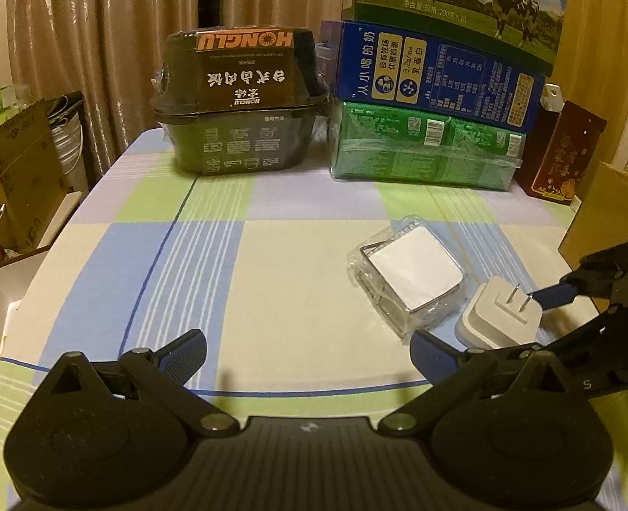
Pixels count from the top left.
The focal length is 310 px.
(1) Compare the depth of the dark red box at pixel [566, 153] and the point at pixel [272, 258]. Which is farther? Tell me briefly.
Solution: The dark red box is more distant.
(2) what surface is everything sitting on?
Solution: a table with a pastel checked tablecloth
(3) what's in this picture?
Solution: A black gripper faces a table with a checked cloth holding a clear plastic pack with a white square on top, a white plug adapter, a black lidded food container and a stack of packaged boxes, with another gripper arm reaching in from the right.
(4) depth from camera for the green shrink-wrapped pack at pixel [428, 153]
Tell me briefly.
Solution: About 31.5 centimetres from the camera.
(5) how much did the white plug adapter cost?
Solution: Can't tell its price from the photo.
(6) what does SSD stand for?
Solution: solid-state drive
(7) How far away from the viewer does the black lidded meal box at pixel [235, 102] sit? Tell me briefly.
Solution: 25.3 centimetres, roughly.
